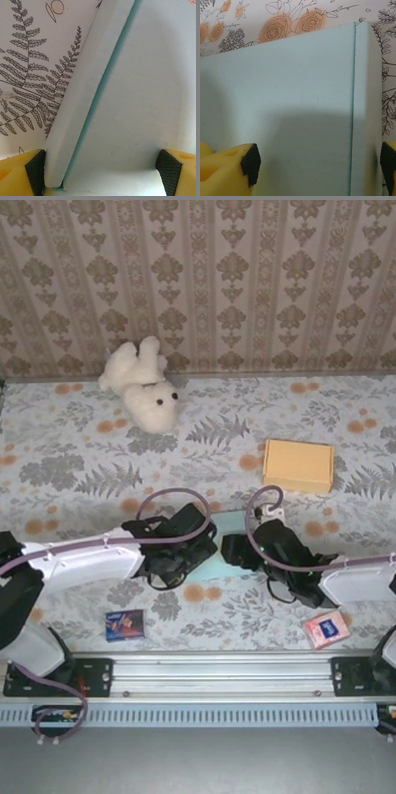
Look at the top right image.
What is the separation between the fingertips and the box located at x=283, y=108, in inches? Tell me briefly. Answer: The box located at x=283, y=108 lies roughly 1.3 inches from the fingertips.
